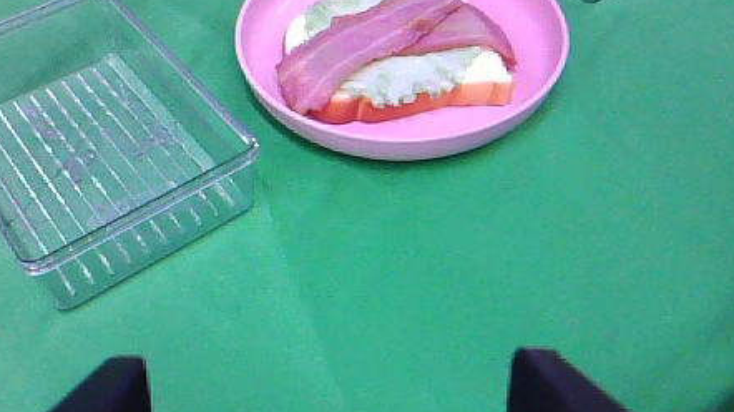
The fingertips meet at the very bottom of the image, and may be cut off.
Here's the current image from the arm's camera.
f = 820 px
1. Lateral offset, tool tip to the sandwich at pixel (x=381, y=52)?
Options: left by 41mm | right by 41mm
right by 41mm
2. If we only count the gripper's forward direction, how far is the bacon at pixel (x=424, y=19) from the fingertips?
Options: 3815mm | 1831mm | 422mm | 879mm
422mm
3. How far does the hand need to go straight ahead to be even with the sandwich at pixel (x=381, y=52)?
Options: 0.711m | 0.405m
0.405m
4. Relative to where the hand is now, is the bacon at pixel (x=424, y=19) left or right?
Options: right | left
right
